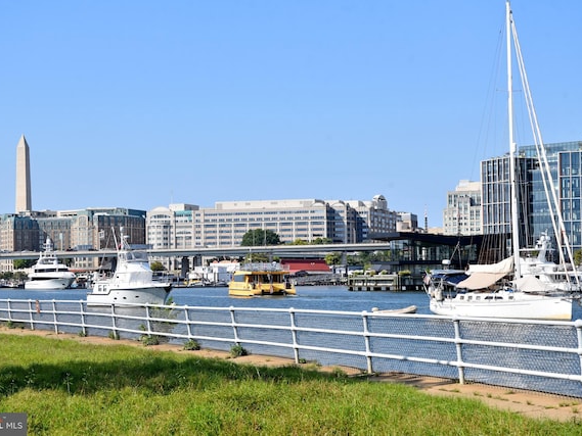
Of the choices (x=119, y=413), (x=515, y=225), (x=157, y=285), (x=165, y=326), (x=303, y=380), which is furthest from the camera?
(x=157, y=285)

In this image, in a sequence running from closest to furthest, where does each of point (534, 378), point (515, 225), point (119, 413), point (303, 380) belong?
point (119, 413)
point (303, 380)
point (534, 378)
point (515, 225)

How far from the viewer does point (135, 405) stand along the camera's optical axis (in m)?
12.8

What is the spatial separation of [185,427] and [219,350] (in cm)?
1084

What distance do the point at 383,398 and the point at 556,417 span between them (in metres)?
2.46

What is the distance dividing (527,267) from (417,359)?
195 ft

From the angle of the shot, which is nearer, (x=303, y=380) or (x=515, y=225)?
(x=303, y=380)

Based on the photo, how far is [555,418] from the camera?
12.0m

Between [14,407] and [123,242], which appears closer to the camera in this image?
[14,407]

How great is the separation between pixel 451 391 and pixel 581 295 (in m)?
47.2

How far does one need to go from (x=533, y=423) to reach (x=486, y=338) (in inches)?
807

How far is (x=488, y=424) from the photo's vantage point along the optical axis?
11.0 meters

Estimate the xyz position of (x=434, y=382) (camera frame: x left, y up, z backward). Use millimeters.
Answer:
(-2565, -2950, -15929)

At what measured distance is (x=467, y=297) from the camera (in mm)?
58259

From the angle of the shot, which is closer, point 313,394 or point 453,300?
point 313,394

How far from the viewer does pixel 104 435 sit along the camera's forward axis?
1108 cm

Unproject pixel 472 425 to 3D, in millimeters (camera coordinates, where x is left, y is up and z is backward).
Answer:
(-2231, -2559, -10965)

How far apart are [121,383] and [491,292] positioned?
176 feet

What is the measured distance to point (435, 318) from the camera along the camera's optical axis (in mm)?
16399

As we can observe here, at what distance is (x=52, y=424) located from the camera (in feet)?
38.6

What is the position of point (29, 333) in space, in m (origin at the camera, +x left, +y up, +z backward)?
(8.41, -3.71, -28.46)

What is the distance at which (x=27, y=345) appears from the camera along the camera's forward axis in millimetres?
22646

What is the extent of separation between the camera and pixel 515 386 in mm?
15934
